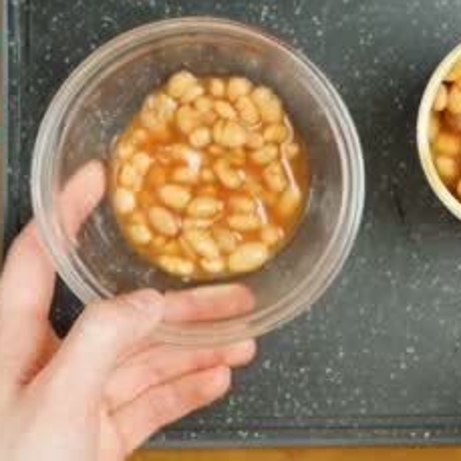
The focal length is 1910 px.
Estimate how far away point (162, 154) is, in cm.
82.4
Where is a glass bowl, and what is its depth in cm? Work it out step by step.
Location: (115, 107)
Opposite edges: (47, 115), (357, 224)
Size in the image = sqrt((357 - 47)**2 + (224 - 115)**2) = 329 px
Physical size ~ 14.3 cm
Distance = focal length * physical size / size in the image = 1910 * 14.3 / 329 = 83.0 cm
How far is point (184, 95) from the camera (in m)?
0.82
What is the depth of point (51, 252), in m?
0.81
